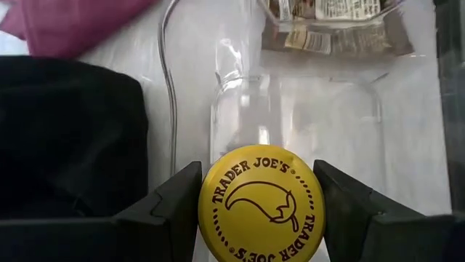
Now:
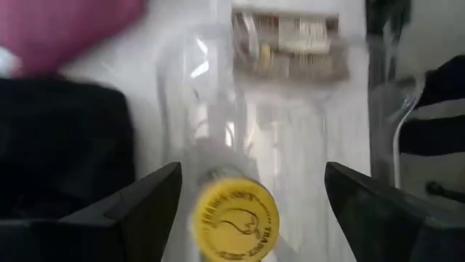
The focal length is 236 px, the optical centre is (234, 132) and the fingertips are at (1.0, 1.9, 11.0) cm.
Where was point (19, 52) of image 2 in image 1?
[26, 37]
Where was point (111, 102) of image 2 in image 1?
[122, 86]
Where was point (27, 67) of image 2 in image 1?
[35, 53]
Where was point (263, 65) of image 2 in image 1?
[297, 41]
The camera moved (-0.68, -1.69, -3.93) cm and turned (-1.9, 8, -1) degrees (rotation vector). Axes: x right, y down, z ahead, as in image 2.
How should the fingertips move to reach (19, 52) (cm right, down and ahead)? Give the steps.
Same point in image 1: (26, 37)
Lens distortion: small
Without the rotation = (26, 37) rotated by (1.9, -8, 1) degrees = (-43, 8)
Parallax in x = -43 − 19 = -62 px
Pixels from centre = -43 − 234 = -277 px
Depth = (focal length × move right − pixels from centre × move ahead) ÷ parallax = (236 × (-0.68) − (-277) × (-3.93)) ÷ (-62) = (-160.48 − 1088.61) ÷ (-62) = -1249.09 ÷ (-62) = 20.1 cm
Right of the camera ≈ -18.5 cm
Down from the camera ≈ -6.9 cm
Offset = (right, down, depth) − fingertips = (-18.5, -6.9, 20.1) − (1.0, 1.9, 11.0) = (-19.5, -8.8, 9.1) cm
Would closing now pinch that exact spot? no
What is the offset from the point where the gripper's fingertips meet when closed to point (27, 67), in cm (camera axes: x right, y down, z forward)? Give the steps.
Same point in image 1: (35, 53)
Lens distortion: small
Without the rotation = (35, 53) rotated by (1.9, -8, 1) degrees = (-31, 27)
Parallax in x = -31 − 27 = -58 px
Pixels from centre = -31 − 234 = -265 px
Depth = (focal length × move right − pixels from centre × move ahead) ÷ parallax = (236 × (-0.68) − (-265) × (-3.93)) ÷ (-58) = (-160.48 − 1041.45) ÷ (-58) = -1201.93 ÷ (-58) = 20.7 cm
Right of the camera ≈ -18.3 cm
Down from the camera ≈ -5.8 cm
Offset = (right, down, depth) − fingertips = (-18.3, -5.8, 20.7) − (1.0, 1.9, 11.0) = (-19.3, -7.7, 9.7) cm
Would closing now pinch that exact spot? no
